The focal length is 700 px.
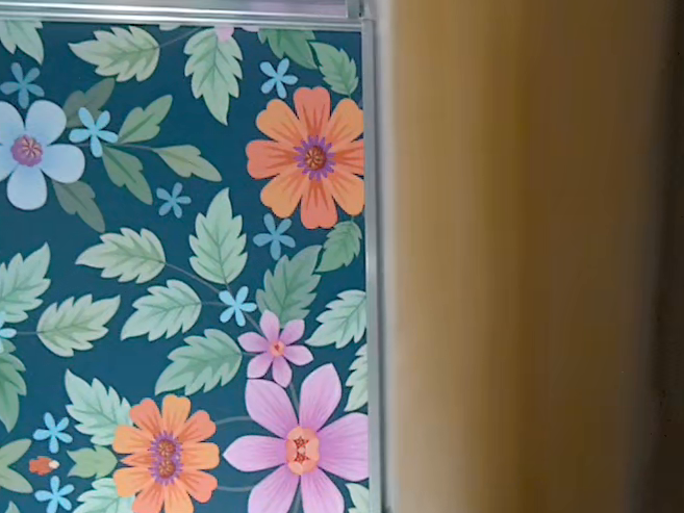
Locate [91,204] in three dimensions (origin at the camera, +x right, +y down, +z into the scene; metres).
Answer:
(-0.216, -0.042, 0.691)

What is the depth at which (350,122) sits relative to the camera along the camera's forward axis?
686 millimetres

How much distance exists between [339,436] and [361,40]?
35.3 cm

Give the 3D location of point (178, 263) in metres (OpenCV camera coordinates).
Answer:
(-0.141, 0.007, 0.685)

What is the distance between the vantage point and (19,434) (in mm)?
680

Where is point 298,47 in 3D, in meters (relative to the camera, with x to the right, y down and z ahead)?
(-0.033, -0.183, 0.693)

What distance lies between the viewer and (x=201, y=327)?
680mm

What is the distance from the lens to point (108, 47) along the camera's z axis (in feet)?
2.295

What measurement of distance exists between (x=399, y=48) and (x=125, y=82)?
0.688 m

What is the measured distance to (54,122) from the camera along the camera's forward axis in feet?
2.287

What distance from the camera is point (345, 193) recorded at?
26.86 inches

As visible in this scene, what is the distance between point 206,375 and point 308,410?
0.098m

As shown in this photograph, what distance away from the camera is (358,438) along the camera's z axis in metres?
0.666

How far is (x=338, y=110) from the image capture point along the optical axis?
68.8 cm

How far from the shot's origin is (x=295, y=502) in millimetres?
665
